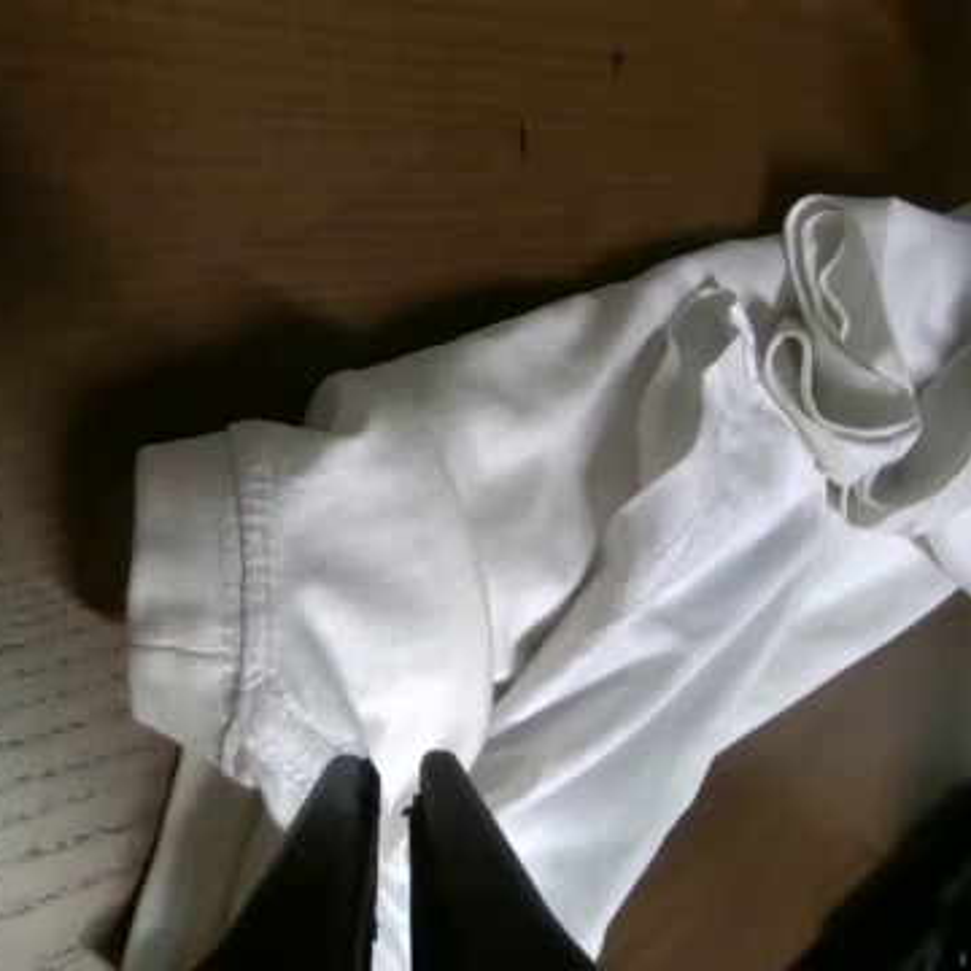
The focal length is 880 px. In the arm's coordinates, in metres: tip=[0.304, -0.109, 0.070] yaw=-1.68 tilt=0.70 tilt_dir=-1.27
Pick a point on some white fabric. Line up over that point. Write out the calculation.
White fabric: at (535, 570)
Going straight down, the gripper lands at: (182, 663)
Gap right in the image ≈ 0.082 m
Gap up in the image ≈ -0.001 m
Image right, in the arm's axes = (cos(yaw), sin(yaw)) = (cos(-1.68), sin(-1.68)) = (-0.109, -0.994)
Image up, in the arm's axes = (-sin(yaw), cos(yaw)) = (0.994, -0.109)
Move = gap right × image right + gap up × image up = 0.082 × (-0.109, -0.994) + (-0.001) × (0.994, -0.109) = (-0.010, -0.081) m
Target = tip + move = (0.304, -0.109) + (-0.010, -0.081) = (0.294, -0.190) m
Distance to move = √((-0.010)² + (-0.081)²) = 0.082 m
Lined up before moving (within 0.02 m)? 0.082 ≥ 0.02, so no
